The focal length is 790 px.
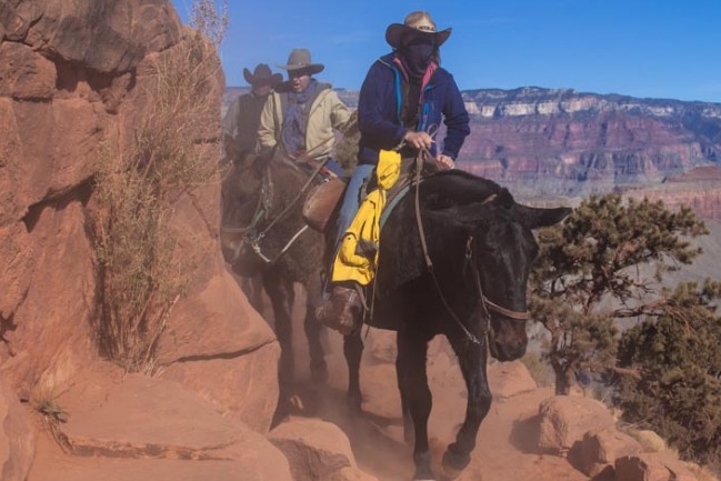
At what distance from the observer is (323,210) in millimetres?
7195

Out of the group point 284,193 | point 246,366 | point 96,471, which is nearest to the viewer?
point 96,471

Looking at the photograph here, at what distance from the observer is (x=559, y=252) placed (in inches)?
561

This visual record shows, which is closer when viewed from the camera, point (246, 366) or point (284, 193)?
point (246, 366)

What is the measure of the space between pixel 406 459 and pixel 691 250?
9160 millimetres

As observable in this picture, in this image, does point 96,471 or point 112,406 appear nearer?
point 96,471

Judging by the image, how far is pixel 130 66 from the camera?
5.60m

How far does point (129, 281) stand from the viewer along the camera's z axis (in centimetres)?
529

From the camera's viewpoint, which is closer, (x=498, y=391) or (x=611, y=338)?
(x=498, y=391)

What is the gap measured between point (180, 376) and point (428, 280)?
2.01 m

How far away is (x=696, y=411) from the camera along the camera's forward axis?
1365 cm

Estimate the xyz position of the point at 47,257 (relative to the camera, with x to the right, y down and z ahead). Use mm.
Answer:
(-1874, 100, 4746)

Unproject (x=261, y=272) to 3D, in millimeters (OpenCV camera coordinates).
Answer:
(-1110, 362, 8905)

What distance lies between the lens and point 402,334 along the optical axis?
20.3ft

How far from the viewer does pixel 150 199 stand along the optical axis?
17.8 ft

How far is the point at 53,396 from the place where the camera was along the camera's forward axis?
469 centimetres

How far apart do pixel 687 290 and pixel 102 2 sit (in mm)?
12449

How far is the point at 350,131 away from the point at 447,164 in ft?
9.81

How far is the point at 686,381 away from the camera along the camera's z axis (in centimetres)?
1364

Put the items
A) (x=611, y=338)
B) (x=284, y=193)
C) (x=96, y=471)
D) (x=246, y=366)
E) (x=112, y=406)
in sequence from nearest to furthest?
(x=96, y=471), (x=112, y=406), (x=246, y=366), (x=284, y=193), (x=611, y=338)

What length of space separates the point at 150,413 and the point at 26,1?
2404mm

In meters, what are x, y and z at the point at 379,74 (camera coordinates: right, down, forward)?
(0.16, -1.40, 6.67)

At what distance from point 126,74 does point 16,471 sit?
306cm
